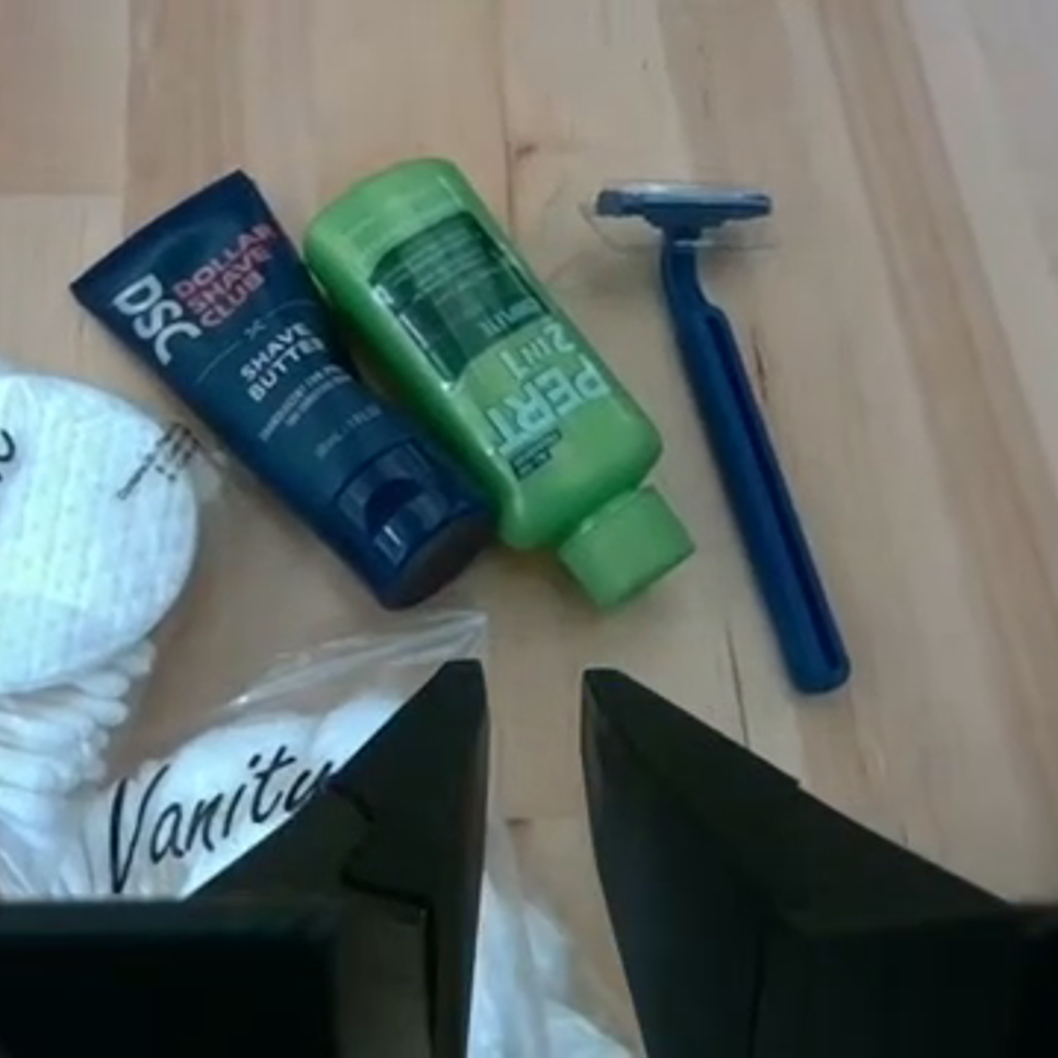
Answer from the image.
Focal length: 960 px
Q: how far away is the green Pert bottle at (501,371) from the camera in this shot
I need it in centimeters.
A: About 18.0 centimeters.
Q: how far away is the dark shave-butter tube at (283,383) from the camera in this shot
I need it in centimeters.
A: About 17.8 centimeters.
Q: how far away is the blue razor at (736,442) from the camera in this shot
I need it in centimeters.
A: About 19.9 centimeters.
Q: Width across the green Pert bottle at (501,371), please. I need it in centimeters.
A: 3.4 centimeters, roughly.
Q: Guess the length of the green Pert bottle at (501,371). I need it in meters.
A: Estimated 0.098 meters.
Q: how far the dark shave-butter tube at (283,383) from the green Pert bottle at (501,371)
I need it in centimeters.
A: 4.1 centimeters
